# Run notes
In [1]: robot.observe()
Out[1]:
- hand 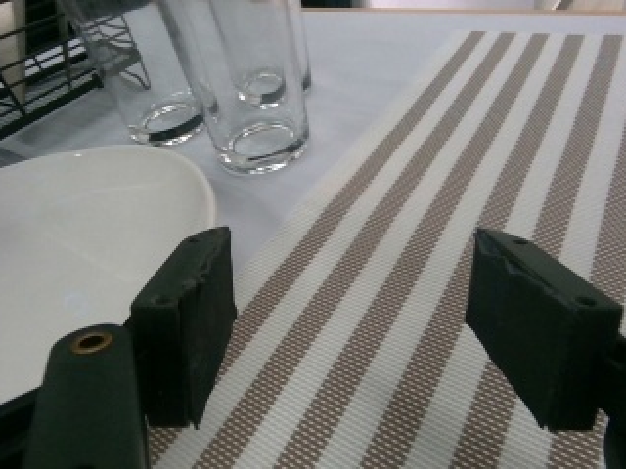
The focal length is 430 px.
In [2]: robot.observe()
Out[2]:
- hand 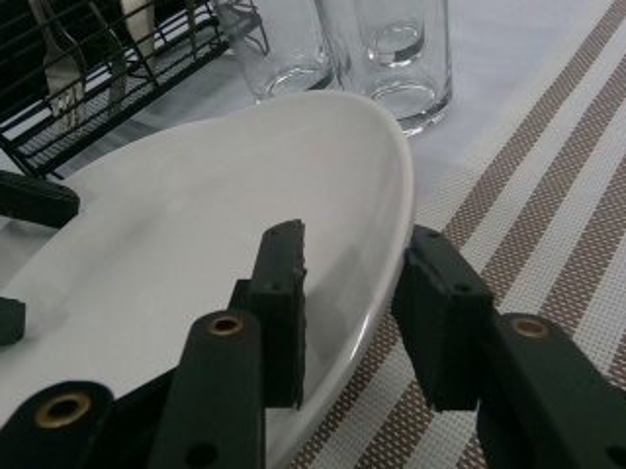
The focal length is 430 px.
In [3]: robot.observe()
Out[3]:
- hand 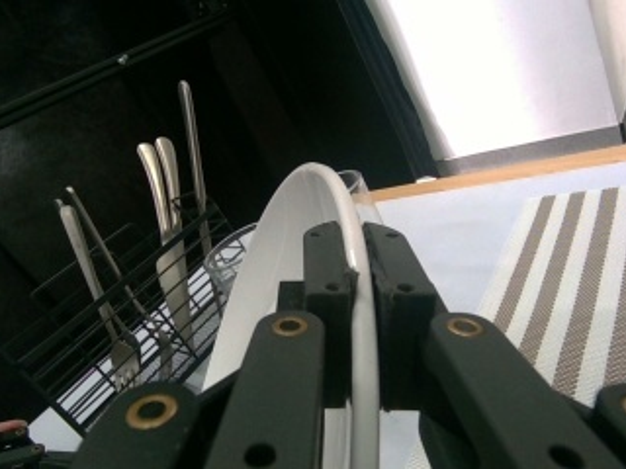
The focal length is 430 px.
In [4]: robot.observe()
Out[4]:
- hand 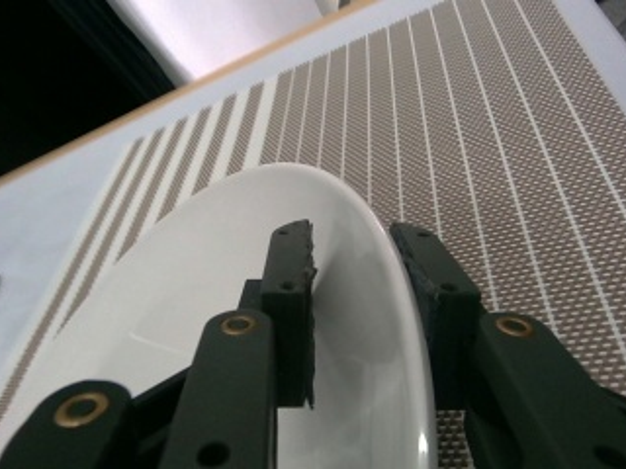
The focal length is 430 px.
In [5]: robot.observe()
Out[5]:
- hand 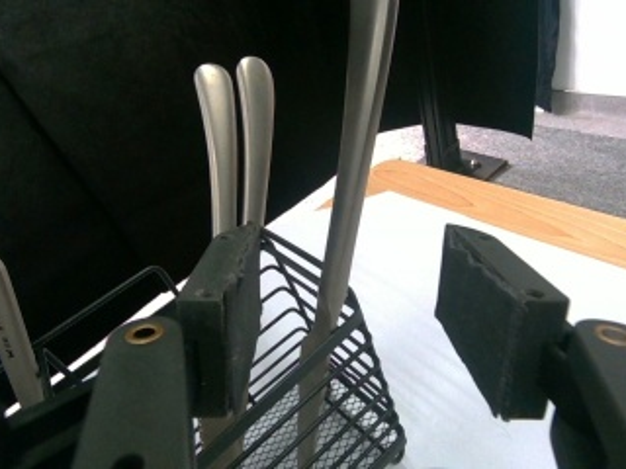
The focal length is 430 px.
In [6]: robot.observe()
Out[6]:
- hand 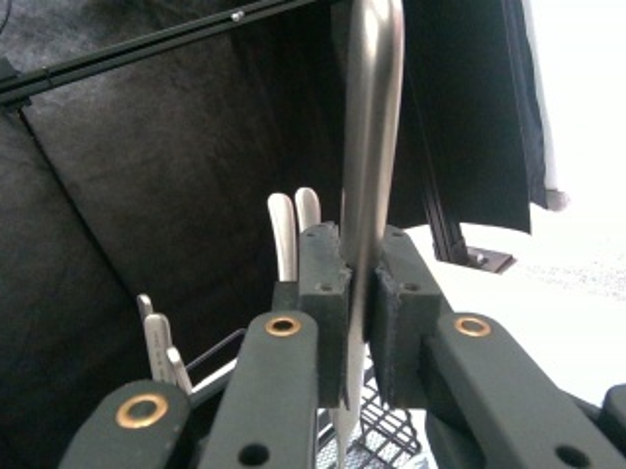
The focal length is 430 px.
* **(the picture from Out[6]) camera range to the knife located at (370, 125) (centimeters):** 7.6
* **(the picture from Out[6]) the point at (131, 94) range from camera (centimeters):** 99.7
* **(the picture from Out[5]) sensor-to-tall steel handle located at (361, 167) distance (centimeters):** 12.7
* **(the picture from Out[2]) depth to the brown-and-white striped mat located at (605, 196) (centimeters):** 16.0
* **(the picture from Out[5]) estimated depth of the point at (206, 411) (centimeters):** 7.7
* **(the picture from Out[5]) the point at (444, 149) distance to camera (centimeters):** 143.2
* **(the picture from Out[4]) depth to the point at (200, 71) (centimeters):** 183.2
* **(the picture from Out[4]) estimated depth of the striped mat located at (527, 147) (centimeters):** 14.9
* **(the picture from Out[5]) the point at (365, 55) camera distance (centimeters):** 11.5
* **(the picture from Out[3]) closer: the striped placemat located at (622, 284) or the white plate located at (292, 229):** white plate
